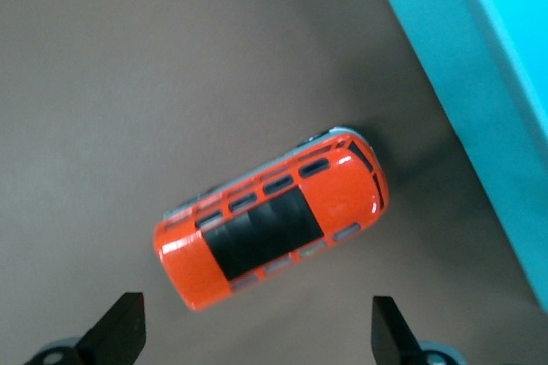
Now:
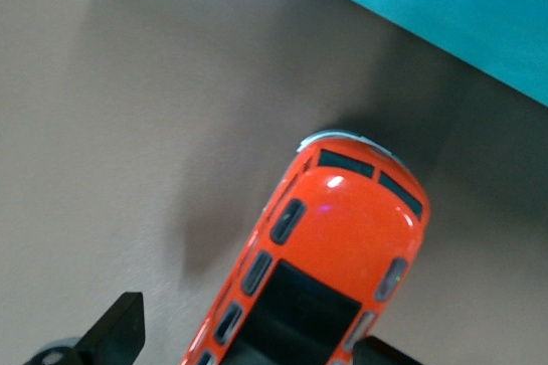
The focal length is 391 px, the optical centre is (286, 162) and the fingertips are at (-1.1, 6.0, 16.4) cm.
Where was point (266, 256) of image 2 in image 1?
[289, 179]
